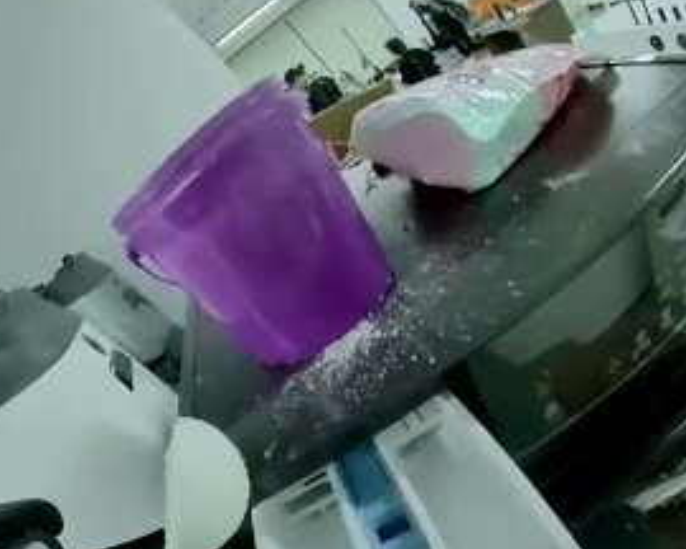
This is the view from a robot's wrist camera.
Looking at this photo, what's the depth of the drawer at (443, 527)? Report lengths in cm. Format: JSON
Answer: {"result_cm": 19.8}
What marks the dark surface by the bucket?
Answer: It is speckled with scattered white powder or granules.
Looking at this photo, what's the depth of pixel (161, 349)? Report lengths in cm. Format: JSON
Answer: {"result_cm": 107.6}
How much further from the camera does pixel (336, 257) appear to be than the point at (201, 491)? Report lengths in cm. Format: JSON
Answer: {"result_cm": 17.4}
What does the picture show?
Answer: A tilted view shows a purple bucket and a plastic bag on a dark machine top, with white powder spilled around and an open drawer below.
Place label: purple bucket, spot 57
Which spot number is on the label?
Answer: The label gives spot 57.
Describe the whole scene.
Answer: A purple bucket stands on a dark, glossy surface with white powder or granules spilled beside it, and a shiny pastel-coloured bag lies behind it. An open white drawer with a blue section sits below, and pale gripper parts show at the lower left. People and equipment are visible in the background of the room.
